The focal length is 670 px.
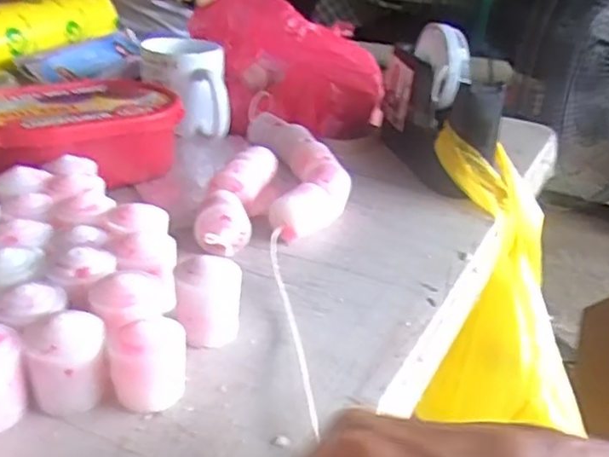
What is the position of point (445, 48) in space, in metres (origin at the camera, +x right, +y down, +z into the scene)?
(0.133, -0.169, 0.624)

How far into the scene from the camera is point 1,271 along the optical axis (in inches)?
14.88

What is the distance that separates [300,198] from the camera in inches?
19.99

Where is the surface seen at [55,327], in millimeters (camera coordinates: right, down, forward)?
(-121, 48, 325)

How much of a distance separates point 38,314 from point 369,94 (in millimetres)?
454

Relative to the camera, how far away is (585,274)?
72.40 inches

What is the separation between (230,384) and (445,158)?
0.986 feet

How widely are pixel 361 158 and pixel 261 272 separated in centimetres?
22.4

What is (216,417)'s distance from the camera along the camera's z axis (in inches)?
13.41

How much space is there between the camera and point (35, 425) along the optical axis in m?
0.331

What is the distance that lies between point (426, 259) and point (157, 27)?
137.6 cm

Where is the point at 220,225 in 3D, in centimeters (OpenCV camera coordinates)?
(-5.9, -0.2, 46.5)

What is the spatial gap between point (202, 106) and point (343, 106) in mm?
147

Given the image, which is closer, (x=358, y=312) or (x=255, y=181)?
(x=358, y=312)

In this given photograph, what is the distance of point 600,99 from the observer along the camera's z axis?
111.9 centimetres

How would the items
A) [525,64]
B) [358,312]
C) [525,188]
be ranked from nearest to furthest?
[358,312], [525,188], [525,64]

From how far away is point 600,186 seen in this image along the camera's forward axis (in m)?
1.382

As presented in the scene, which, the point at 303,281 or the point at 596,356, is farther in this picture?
the point at 596,356

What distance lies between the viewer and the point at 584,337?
1.108 meters

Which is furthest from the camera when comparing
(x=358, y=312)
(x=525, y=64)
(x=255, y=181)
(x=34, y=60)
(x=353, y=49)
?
(x=525, y=64)

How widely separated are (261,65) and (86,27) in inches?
18.65

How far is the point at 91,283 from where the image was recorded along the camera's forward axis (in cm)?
36.8

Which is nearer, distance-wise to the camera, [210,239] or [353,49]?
[210,239]
